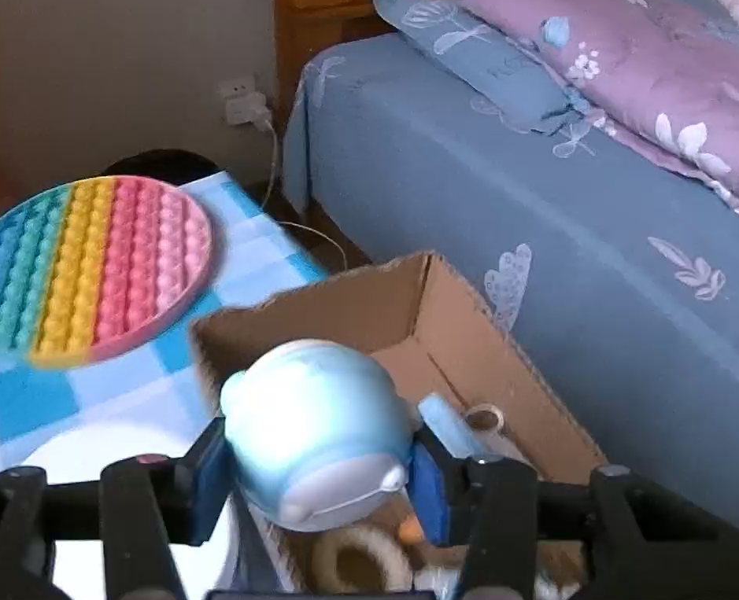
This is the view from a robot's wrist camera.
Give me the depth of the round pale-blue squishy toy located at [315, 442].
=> 4.6 inches.
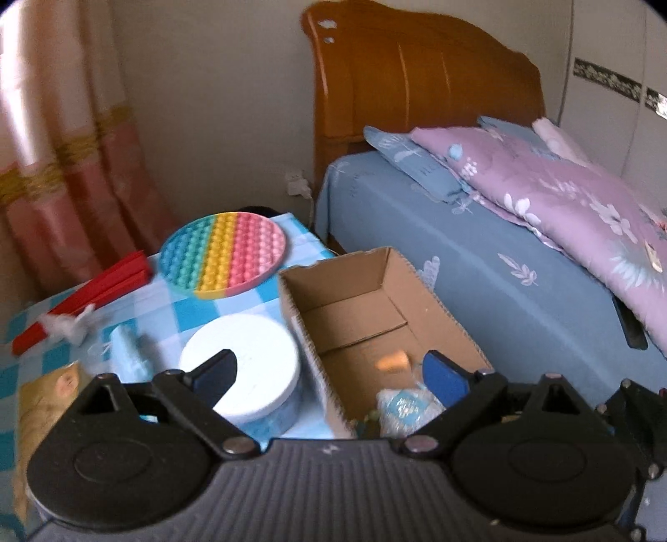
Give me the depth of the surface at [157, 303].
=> 14.6 inches.
